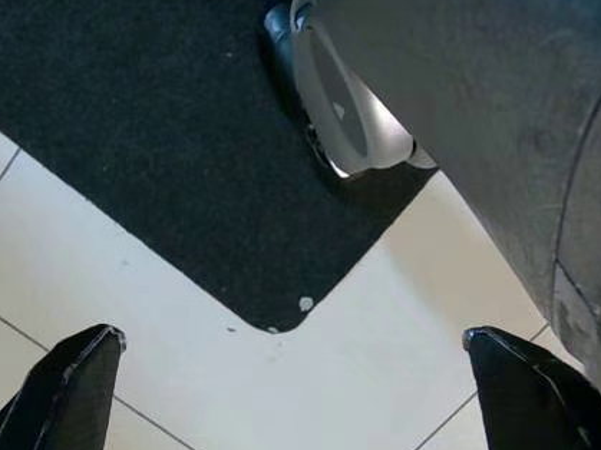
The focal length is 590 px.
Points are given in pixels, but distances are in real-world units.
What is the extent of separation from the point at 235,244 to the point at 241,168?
8.9cm

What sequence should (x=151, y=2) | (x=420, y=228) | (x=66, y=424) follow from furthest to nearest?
(x=420, y=228)
(x=151, y=2)
(x=66, y=424)

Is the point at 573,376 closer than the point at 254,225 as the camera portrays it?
Yes

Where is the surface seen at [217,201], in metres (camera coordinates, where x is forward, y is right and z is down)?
(0.645, -0.094, -0.027)

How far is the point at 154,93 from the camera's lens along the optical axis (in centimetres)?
60.7

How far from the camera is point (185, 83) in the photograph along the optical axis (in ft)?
1.99

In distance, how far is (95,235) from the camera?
64.3 centimetres

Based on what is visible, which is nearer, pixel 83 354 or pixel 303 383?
pixel 83 354

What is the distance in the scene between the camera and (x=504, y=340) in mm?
100

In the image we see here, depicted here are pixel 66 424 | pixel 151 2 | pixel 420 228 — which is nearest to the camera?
pixel 66 424

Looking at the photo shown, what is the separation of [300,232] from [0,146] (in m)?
0.34

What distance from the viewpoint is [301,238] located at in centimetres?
66.8

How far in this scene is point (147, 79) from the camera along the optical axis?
602 millimetres

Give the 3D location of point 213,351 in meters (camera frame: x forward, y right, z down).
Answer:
(0.701, -0.109, 0.158)

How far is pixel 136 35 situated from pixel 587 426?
59.7 cm

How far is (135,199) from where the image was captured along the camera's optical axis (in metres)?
0.64

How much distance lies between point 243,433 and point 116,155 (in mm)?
397

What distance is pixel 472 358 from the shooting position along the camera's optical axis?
10.9cm

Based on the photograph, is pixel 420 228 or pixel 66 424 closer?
pixel 66 424

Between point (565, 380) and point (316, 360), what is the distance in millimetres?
657

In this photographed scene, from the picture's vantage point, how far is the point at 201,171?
2.081ft

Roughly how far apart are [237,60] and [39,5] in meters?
0.21

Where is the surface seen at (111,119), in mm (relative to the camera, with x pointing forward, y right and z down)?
(610, -203, -113)
